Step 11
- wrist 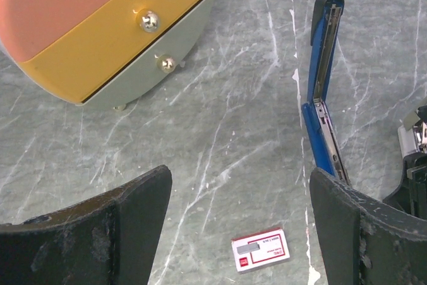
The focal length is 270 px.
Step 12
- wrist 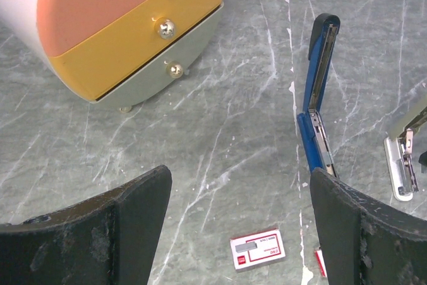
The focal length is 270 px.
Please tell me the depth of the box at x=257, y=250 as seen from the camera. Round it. 36 cm
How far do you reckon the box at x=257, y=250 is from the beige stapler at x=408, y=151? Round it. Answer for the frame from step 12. 27 cm
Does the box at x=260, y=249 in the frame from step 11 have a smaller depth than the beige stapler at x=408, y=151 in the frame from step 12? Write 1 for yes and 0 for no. 1
